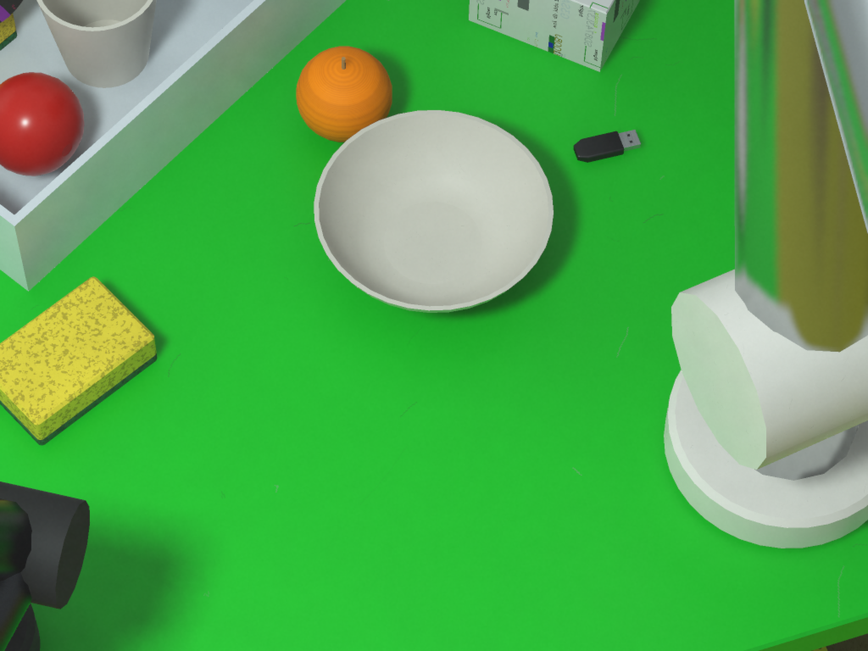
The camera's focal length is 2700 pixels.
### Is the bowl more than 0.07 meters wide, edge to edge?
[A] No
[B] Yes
[B]

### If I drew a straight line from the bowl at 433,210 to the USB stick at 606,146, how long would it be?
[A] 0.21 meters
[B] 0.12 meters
[B]

